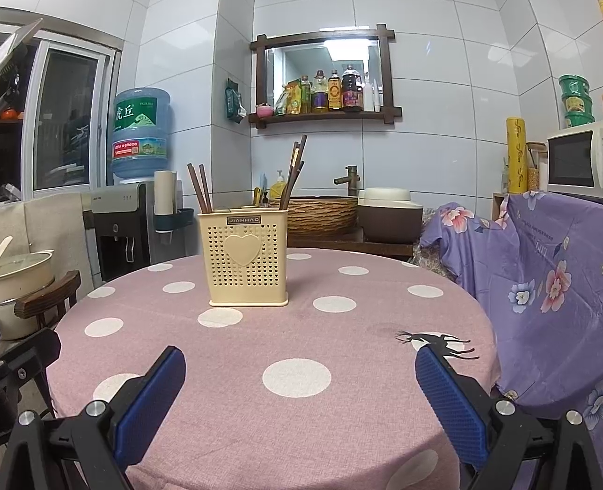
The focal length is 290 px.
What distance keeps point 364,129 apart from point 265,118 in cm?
49.7

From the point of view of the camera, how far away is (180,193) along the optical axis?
46.68 inches

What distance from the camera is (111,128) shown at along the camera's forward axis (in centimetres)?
107.3

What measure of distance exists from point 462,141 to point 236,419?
1.492 meters

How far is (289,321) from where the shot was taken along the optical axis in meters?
0.407

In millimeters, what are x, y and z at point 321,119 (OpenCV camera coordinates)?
(99, -631, 1344)

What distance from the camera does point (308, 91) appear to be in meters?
1.294

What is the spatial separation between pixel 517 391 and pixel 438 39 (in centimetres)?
161.4

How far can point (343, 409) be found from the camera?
22.5 centimetres

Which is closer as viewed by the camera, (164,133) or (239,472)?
(239,472)

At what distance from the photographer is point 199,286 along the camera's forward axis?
0.557 metres

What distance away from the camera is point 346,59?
4.207ft

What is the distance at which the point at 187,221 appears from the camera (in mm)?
1111

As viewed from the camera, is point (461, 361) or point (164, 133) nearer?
point (461, 361)

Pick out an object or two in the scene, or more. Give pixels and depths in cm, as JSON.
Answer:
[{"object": "utensil holder", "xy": [245, 259], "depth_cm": 44.5}]

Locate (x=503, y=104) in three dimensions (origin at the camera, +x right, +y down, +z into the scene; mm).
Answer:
(1052, -763, 1104)

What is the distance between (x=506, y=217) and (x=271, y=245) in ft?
3.563

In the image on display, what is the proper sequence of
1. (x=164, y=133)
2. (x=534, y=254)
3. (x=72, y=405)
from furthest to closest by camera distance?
1. (x=164, y=133)
2. (x=534, y=254)
3. (x=72, y=405)
